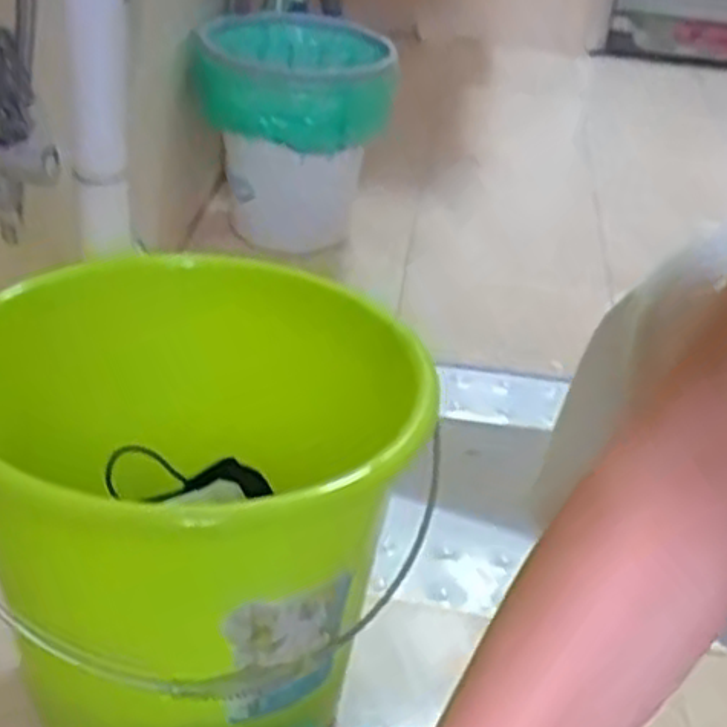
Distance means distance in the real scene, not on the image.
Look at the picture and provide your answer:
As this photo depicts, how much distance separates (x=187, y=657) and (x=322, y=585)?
90 millimetres

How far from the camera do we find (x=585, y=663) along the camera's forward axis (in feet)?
1.169

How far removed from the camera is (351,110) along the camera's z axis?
1.352 metres

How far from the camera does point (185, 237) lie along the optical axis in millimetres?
1556

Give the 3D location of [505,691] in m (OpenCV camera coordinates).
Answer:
(0.052, 0.121, 0.358)

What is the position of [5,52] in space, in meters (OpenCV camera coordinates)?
(-0.248, -0.214, 0.706)

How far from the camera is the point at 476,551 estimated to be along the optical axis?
0.953m

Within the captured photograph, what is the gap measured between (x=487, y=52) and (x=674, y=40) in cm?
76.2

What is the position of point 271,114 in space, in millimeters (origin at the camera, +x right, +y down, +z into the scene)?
(-119, -320, 1310)

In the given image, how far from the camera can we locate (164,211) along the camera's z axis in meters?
1.447

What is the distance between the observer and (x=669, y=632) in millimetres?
362

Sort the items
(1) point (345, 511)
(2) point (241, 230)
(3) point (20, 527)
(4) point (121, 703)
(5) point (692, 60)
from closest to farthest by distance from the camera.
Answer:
(3) point (20, 527) → (1) point (345, 511) → (4) point (121, 703) → (2) point (241, 230) → (5) point (692, 60)

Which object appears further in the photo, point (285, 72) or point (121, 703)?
point (285, 72)

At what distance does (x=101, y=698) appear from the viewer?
2.061 feet

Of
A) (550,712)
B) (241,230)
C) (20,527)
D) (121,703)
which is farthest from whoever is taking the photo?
(241,230)

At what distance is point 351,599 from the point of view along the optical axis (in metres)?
0.641

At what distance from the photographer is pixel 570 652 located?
1.164ft

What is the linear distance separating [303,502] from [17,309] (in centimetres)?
26.7

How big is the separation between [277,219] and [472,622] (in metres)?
0.798

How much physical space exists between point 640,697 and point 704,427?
0.345ft

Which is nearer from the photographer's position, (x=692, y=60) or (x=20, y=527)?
(x=20, y=527)

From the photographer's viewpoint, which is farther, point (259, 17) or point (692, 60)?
point (692, 60)

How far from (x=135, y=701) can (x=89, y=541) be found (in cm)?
17.2
